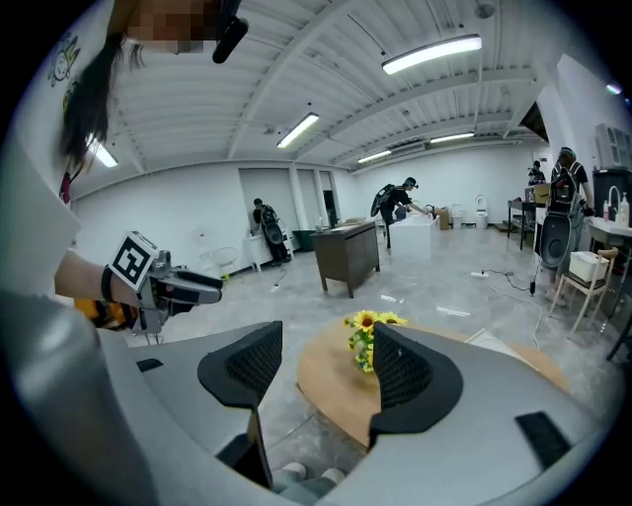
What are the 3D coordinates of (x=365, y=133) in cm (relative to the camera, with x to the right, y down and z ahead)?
(109.3, -310.6, 323.0)

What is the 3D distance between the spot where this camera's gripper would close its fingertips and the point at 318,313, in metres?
1.500

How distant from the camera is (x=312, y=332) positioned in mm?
1232

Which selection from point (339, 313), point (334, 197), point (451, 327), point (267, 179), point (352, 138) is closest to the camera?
point (451, 327)

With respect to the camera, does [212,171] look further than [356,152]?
No

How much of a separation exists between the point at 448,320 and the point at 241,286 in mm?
3093

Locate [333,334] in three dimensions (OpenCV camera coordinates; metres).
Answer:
(0.041, 0.365, 0.612)

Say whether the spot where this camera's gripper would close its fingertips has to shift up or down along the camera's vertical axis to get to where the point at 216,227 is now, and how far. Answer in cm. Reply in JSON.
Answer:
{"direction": "up", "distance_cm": 60.8}

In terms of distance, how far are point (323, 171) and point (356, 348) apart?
5.777 meters

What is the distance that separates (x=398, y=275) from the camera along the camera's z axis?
192.9cm

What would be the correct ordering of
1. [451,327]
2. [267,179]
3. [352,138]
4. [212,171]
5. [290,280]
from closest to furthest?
[451,327], [290,280], [212,171], [352,138], [267,179]

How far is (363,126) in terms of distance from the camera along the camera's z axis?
2.814 m

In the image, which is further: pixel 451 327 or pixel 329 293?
pixel 329 293

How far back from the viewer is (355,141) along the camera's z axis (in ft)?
12.024

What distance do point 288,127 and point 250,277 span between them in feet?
10.635

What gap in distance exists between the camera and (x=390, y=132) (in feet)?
10.437

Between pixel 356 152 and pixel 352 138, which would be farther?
pixel 356 152

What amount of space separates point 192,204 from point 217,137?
4.938 feet

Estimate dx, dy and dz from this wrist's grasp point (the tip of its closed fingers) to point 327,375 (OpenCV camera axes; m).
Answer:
(0.018, 0.366, 0.318)

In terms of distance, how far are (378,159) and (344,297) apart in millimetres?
5232

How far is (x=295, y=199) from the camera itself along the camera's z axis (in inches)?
176.11

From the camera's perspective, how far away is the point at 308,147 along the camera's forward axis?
3.505 m

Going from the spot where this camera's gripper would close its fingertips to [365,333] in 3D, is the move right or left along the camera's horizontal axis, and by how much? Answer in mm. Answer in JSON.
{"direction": "right", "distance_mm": 139}

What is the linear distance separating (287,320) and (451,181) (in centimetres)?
557.3

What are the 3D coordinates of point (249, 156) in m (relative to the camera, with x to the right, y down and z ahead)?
(-1.920, -2.458, 3.208)

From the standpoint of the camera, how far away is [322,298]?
175.4 cm

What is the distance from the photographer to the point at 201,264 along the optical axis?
8.677ft
